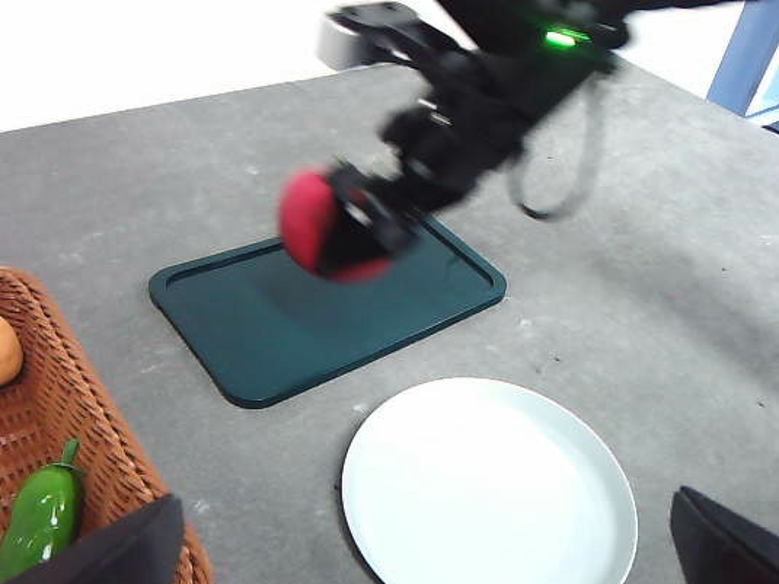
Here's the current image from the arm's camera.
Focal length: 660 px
Which way is the green pepper from the fingertips, left or right, and how far in centimetres? Count right as positive. -19.6
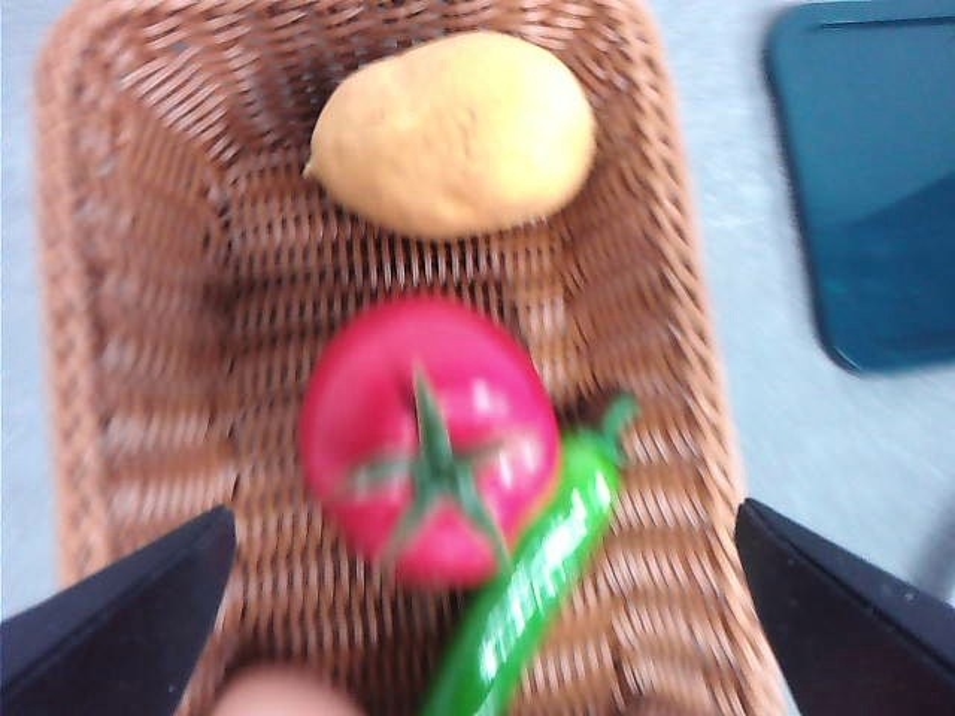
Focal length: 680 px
Which way is the green pepper from the fingertips, left or right, and how far in centimetres? Use signs: + is right. +0.4
